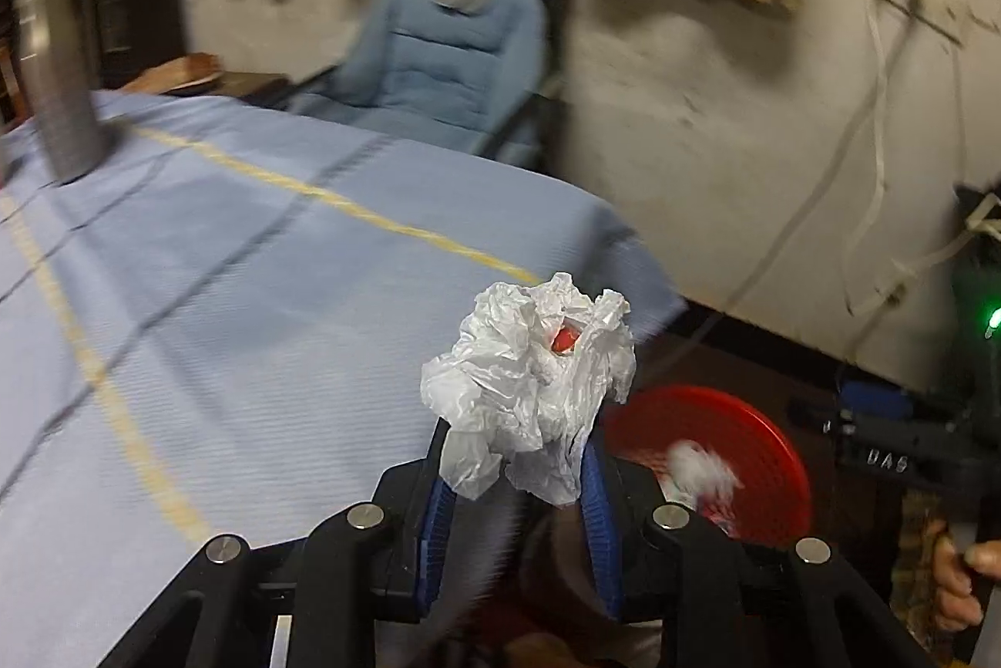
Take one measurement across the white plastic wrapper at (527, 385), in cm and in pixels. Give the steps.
True size ~ 5.3 cm
Edge pixels: (422, 378), (627, 393)
Size in pixels = sqrt((627 - 422)**2 + (393 - 378)**2) = 206 px
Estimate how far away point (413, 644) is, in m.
0.129
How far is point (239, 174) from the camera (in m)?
0.256
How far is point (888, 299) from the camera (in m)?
0.871
